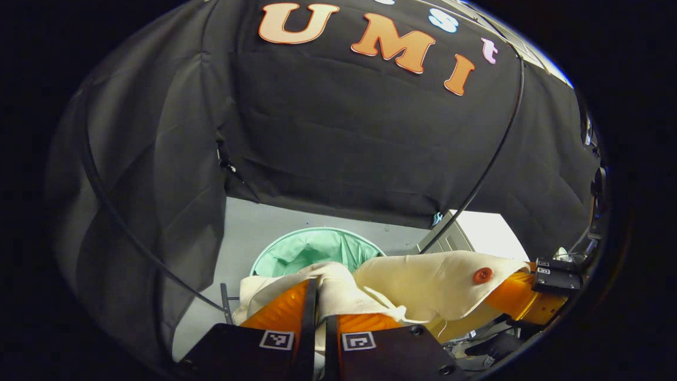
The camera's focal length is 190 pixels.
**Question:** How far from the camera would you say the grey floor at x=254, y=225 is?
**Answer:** 109.1 centimeters

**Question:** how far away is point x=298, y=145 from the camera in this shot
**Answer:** 89.8 centimeters

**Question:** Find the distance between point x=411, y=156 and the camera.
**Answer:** 90.6 centimeters

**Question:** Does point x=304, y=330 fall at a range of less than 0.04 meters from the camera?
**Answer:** Nope

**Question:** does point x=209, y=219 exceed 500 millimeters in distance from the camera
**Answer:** Yep

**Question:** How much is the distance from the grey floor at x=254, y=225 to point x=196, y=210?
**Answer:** 43.6 centimeters

